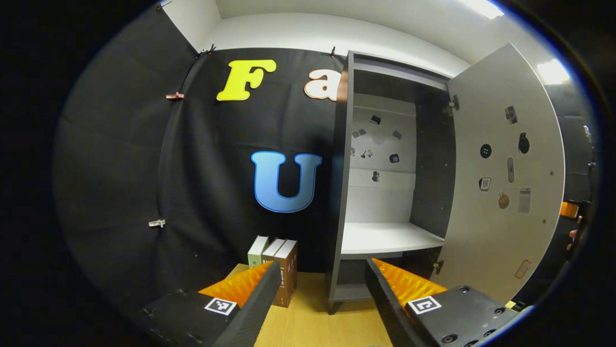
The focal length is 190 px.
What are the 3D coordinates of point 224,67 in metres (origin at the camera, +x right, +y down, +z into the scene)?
(-0.497, -0.695, 0.806)

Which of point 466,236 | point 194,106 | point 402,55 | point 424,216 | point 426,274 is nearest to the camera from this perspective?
point 466,236

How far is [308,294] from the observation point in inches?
22.89

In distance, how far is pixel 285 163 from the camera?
863 mm

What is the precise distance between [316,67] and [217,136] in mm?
692

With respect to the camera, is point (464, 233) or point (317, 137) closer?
point (464, 233)

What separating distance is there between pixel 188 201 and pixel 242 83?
729 millimetres

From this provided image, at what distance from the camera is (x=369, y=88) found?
63.8cm

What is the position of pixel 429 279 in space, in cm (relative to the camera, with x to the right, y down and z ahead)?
(41.1, 41.4, 42.2)

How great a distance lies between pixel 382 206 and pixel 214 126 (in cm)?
89.4

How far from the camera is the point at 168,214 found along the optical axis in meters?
0.665

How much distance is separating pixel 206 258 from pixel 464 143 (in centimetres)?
121.0

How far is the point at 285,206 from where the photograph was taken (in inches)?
33.65

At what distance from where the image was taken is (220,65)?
801mm

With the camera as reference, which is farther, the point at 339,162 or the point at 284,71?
the point at 284,71

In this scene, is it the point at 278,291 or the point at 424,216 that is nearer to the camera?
the point at 278,291

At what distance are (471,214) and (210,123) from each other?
110.6cm

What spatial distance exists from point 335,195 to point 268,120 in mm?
573

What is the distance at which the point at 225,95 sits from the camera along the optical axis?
80.6 cm

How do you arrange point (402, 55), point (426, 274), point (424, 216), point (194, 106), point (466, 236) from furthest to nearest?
point (402, 55)
point (194, 106)
point (424, 216)
point (426, 274)
point (466, 236)

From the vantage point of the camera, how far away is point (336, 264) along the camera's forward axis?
0.431m

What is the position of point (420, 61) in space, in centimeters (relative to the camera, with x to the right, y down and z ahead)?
(82.1, -97.3, 92.9)

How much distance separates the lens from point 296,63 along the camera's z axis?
87.4cm
